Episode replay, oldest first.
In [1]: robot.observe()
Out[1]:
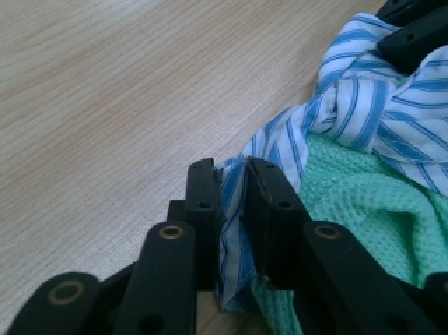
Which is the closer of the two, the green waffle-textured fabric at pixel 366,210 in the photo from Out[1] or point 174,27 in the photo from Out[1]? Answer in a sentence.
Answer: Looking at the green waffle-textured fabric at pixel 366,210 in the photo from Out[1] and point 174,27 in the photo from Out[1], the camera sits closer to the green waffle-textured fabric at pixel 366,210 in the photo from Out[1].
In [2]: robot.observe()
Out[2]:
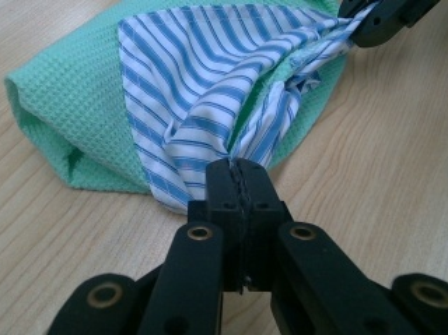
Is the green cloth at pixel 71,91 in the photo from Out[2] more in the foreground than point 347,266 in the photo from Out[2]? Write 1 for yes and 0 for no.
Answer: 0
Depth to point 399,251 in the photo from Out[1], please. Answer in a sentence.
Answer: The estimated depth of point 399,251 in the photo from Out[1] from the camera is 9.3 cm.
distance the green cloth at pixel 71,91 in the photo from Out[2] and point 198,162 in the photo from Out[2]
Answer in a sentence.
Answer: The segment joining the green cloth at pixel 71,91 in the photo from Out[2] and point 198,162 in the photo from Out[2] has a length of 5.2 cm.
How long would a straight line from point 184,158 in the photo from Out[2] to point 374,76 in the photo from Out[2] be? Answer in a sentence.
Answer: distance from point 184,158 in the photo from Out[2] to point 374,76 in the photo from Out[2] is roughly 12.3 cm
